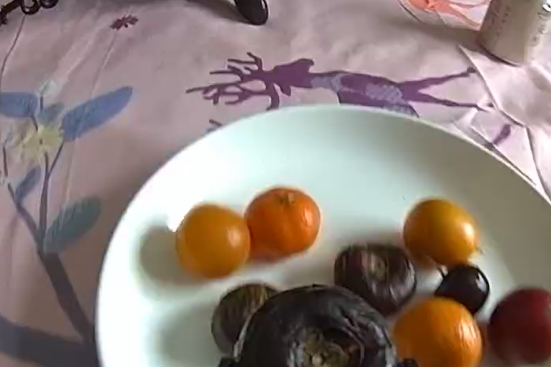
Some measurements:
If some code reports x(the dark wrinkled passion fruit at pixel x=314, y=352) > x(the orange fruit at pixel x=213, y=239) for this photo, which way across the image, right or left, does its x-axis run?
right
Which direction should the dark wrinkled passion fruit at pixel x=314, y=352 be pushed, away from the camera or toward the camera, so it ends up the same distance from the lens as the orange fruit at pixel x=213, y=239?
away from the camera
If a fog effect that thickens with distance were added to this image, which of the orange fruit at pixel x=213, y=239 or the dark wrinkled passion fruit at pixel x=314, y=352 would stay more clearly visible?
the dark wrinkled passion fruit
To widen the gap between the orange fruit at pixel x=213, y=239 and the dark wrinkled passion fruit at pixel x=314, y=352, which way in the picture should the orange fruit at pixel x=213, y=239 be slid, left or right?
left
